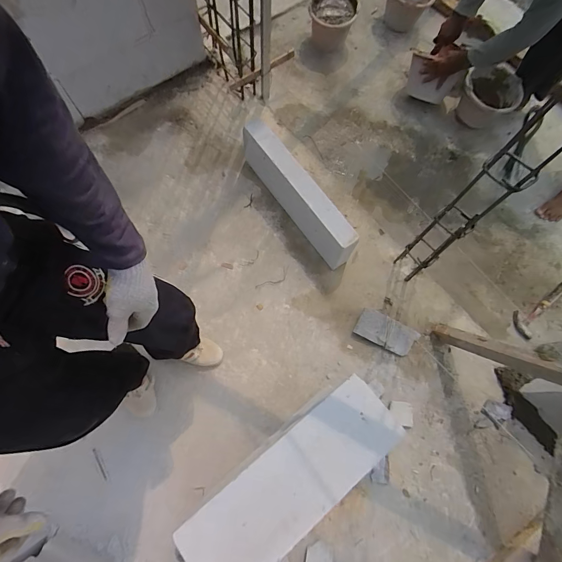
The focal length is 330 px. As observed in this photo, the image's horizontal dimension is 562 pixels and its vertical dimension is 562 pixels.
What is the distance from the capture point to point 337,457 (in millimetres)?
836

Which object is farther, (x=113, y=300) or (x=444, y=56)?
(x=444, y=56)

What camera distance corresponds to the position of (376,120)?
1403mm

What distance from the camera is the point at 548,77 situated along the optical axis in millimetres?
1274

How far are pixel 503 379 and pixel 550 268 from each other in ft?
1.60

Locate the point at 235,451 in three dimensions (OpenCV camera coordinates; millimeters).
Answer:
(-139, 523, 1014)

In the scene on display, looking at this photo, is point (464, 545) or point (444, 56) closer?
point (464, 545)

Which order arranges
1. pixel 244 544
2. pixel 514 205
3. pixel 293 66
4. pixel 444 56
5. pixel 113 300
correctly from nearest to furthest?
pixel 113 300 → pixel 244 544 → pixel 444 56 → pixel 514 205 → pixel 293 66

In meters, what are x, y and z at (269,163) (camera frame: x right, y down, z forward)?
(-0.040, -0.418, 1.171)

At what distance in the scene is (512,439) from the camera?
1.05 metres

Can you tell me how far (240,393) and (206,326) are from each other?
0.25 meters

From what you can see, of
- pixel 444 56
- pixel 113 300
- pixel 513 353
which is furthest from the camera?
pixel 444 56

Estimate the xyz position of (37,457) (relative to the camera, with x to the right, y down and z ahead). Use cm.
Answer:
(-69.7, 50.5, 94.5)

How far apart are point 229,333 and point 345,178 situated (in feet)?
2.46

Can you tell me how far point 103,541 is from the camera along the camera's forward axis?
900 mm

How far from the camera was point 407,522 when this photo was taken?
0.98 meters

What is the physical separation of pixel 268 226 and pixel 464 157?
2.837 feet

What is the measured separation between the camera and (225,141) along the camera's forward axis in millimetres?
1391

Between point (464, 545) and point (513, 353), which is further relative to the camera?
point (464, 545)

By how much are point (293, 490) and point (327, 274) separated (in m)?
0.69

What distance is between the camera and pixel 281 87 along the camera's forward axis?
58.96 inches

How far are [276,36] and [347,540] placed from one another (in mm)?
2062

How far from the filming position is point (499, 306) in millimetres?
1212
